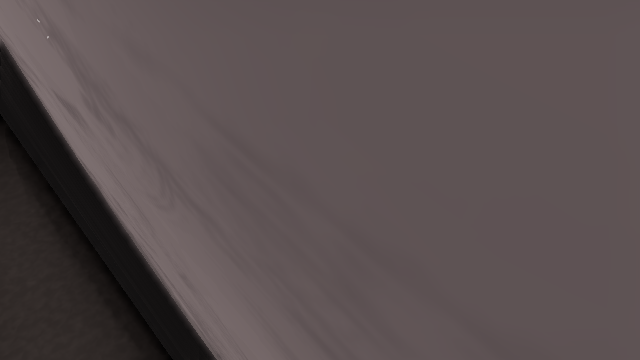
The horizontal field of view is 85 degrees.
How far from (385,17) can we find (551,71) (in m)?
0.08

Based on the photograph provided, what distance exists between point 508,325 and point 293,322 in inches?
15.32

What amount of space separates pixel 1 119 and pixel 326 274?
3651mm

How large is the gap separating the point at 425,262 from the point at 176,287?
146.9 cm

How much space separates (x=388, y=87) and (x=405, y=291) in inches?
6.86

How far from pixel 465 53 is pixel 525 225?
3.70 inches

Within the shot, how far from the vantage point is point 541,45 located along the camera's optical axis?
0.14m

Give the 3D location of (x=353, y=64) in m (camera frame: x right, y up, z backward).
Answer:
(0.020, 0.070, -0.210)

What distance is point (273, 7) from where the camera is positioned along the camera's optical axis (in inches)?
9.22

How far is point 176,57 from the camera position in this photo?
37.7cm

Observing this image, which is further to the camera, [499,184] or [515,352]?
[515,352]

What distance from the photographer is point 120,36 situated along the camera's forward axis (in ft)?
1.53

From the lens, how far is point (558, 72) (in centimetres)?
13.9

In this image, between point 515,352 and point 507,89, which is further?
point 515,352

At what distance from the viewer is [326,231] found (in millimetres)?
334

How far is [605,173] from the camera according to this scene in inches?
5.69

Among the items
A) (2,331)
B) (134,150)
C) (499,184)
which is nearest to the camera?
(499,184)

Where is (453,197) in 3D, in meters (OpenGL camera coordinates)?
(0.079, -0.010, -0.206)

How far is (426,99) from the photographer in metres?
0.19

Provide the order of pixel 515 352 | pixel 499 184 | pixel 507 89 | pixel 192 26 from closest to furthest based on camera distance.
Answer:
pixel 507 89 → pixel 499 184 → pixel 515 352 → pixel 192 26

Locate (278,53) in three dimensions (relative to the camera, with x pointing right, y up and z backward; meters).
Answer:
(-0.030, 0.092, -0.254)

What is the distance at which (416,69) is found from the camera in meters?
0.18
